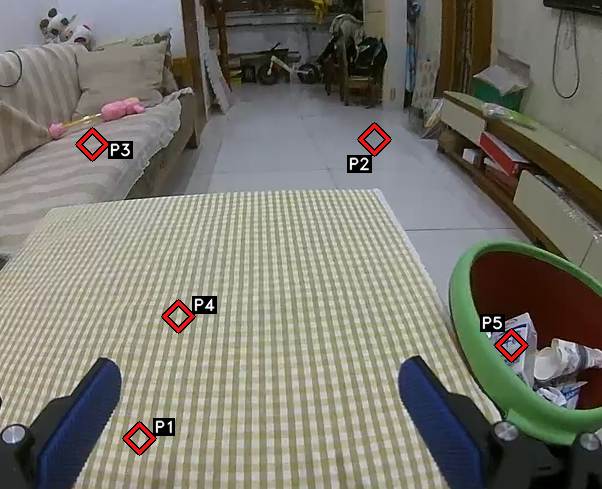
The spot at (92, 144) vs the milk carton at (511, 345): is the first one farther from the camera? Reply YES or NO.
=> YES
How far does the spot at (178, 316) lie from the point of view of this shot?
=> 30 cm
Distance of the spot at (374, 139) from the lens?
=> 222 cm
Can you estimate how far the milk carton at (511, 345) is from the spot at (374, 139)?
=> 208 cm
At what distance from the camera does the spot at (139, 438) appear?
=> 19 cm
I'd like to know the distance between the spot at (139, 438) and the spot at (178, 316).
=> 13 cm
